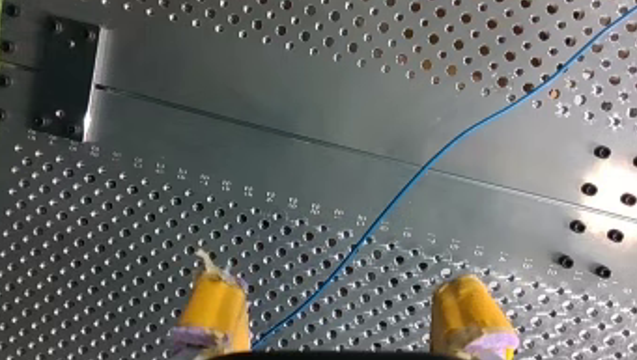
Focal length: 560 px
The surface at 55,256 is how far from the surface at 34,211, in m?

Approximately 0.044m.

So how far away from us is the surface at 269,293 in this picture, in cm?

Depth: 49.1cm.

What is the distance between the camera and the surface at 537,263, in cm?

About 44.9cm from the camera.

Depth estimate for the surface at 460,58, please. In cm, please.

The depth is 44.1cm.

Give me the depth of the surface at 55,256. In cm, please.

Around 51.6cm.

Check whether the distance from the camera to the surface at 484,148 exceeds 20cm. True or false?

True

